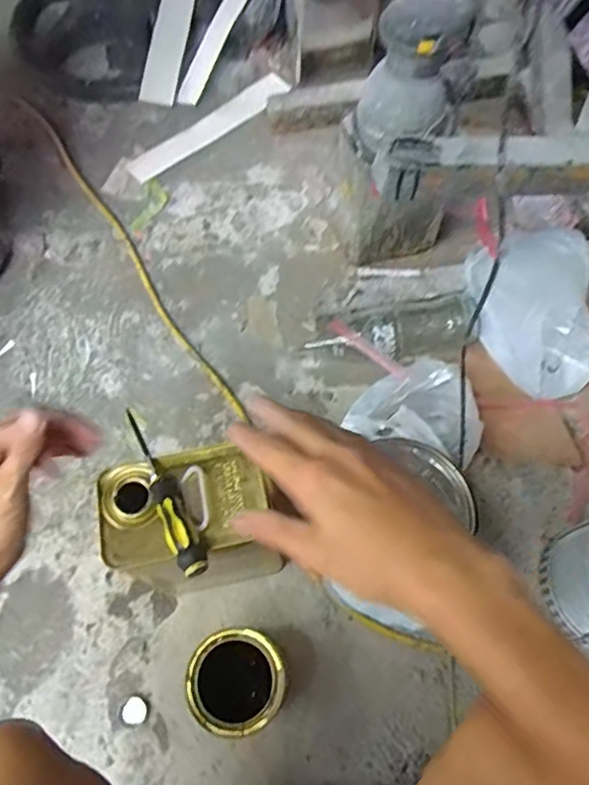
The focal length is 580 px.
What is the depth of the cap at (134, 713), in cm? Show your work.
Edges: (134, 695), (134, 727)
Physical size across the line of sight ≈ 4.0 cm
Size in the image = 727 - 695 = 32 px
Depth = focal length × physical size / size in the image = 580 × 4.0 / 32 = 72.5 cm
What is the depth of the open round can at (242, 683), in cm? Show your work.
Edges: (235, 628), (235, 738)
Physical size across the line of sight ≈ 12.8 cm
Size in the image = 738 - 628 = 110 px
Depth = focal length × physical size / size in the image = 580 × 12.8 / 110 = 67.5 cm
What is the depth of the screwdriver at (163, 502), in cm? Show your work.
Edges: (127, 408), (199, 575)
Physical size across the line of sight ≈ 18.0 cm
Size in the image = √((199 - 127)² + (575 - 408)²) = 182 px
Depth = focal length × physical size / size in the image = 580 × 18.0 / 182 = 57.4 cm
